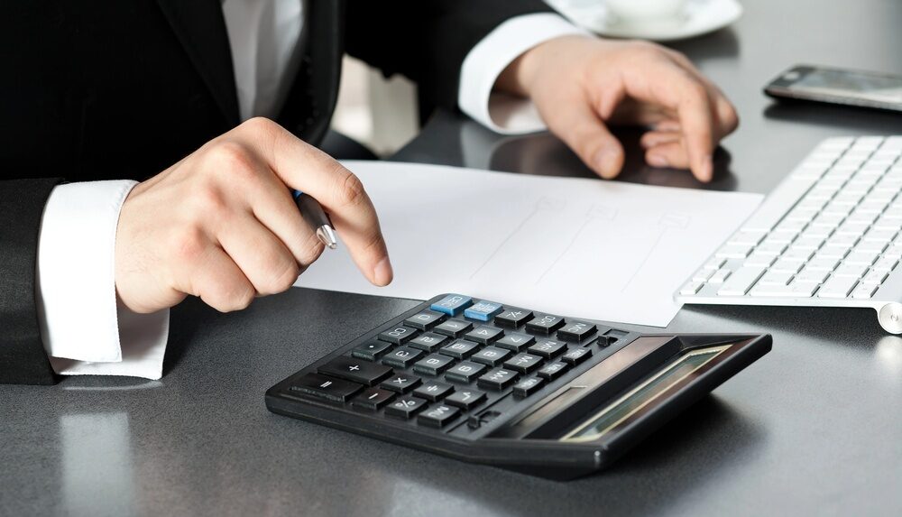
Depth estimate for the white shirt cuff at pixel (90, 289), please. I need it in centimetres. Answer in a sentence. The estimated depth of the white shirt cuff at pixel (90, 289) from the camera is 70.4cm.
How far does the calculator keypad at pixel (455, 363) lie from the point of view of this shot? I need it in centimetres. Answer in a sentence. Measured from the camera, the calculator keypad at pixel (455, 363) is 64.2cm away.
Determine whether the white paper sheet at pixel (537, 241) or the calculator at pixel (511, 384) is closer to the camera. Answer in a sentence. Of the white paper sheet at pixel (537, 241) and the calculator at pixel (511, 384), the lower depth value goes to the calculator.
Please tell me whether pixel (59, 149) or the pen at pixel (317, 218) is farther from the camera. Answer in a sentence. From the camera's viewpoint, the farther of pixel (59, 149) and the pen at pixel (317, 218) is pixel (59, 149).
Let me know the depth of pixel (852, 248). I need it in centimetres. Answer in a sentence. The estimated depth of pixel (852, 248) from the camera is 73.1cm.
